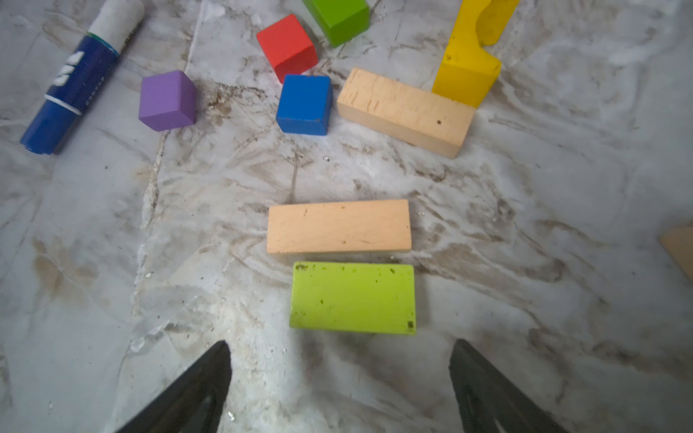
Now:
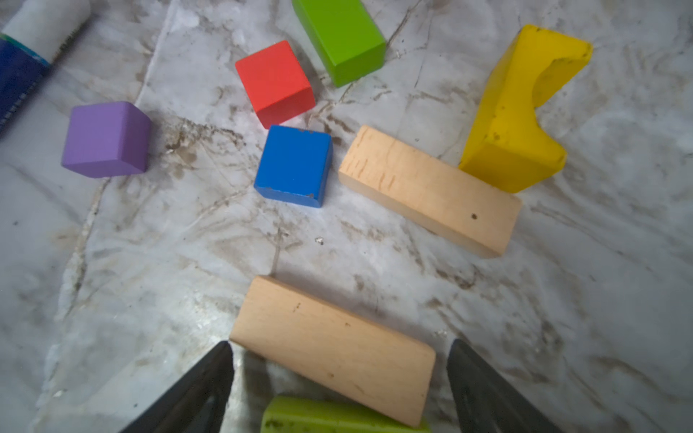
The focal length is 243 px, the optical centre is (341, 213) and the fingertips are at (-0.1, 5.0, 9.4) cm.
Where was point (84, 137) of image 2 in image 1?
[152, 97]
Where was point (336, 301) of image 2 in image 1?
[340, 198]
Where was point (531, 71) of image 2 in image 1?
[475, 10]
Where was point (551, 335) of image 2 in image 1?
[505, 208]
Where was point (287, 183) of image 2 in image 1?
[300, 113]
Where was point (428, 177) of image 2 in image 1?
[403, 99]
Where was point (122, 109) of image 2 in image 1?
[177, 75]
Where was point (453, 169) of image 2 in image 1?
[422, 91]
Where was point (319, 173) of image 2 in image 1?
[323, 105]
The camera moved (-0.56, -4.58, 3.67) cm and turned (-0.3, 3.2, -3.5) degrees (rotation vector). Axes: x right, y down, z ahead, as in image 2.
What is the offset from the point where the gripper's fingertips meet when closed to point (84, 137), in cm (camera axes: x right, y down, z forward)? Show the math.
In image 1: (152, 97)
Lens distortion: small, but non-square pixels can throw off triangulation
Depth by eye ≈ 11.5 cm
Right of the camera ≈ -12.2 cm
Down from the camera ≈ -3.4 cm
From the fingertips = (right, down, depth) − fingertips = (-12.2, -3.4, 11.5) − (-0.1, 5.0, 9.4) = (-12.1, -8.4, 2.1) cm
Between the fingers? no
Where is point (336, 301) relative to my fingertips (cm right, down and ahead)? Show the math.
In image 1: (340, 198)
Lens distortion: small
With the camera's turn undone = (340, 198) rotated by (0.3, -3.2, 3.5) degrees = (327, 196)
Disparity in y = 196 − 301 = -105 px
Pixels from centre = 196 − 213 = -17 px
Depth = (focal length × move down − pixels from centre × move ahead) ÷ disparity = (243 × (-4.58) − (-17) × 3.67) ÷ (-105) = (-1112.94 − (-62.39)) ÷ (-105) = -1050.55 ÷ (-105) = 10.0 cm
Right of the camera ≈ -0.2 cm
Down from the camera ≈ 3.4 cm
From the fingertips = (right, down, depth) − fingertips = (-0.2, 3.4, 10.0) − (-0.1, 5.0, 9.4) = (-0.1, -1.6, 0.6) cm
Between the fingers? maybe
